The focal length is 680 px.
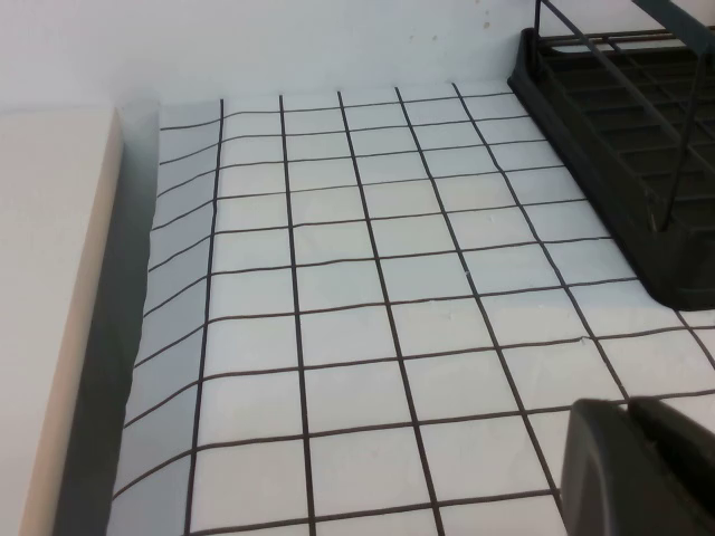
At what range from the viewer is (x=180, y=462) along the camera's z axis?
11.49 inches

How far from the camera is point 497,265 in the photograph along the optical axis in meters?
0.389

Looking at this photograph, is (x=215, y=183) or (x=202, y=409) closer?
(x=202, y=409)

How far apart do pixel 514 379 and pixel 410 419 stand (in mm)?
56

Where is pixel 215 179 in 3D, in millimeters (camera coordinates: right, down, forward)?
(-99, -65, 464)

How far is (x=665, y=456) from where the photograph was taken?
0.305 feet

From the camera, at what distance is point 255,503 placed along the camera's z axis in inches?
10.88

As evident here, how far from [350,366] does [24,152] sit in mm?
316

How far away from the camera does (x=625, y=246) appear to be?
39.3cm

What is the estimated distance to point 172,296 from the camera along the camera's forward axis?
37.6 cm

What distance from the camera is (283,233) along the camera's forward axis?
41.3 cm

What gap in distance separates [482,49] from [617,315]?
28.4cm

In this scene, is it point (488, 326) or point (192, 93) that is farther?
point (192, 93)

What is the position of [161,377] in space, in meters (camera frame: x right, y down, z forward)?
(-0.096, 0.050, 0.331)

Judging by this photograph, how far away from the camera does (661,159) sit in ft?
1.480

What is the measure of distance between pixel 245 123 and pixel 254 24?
0.074 meters

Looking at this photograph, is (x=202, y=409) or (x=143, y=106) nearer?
(x=202, y=409)
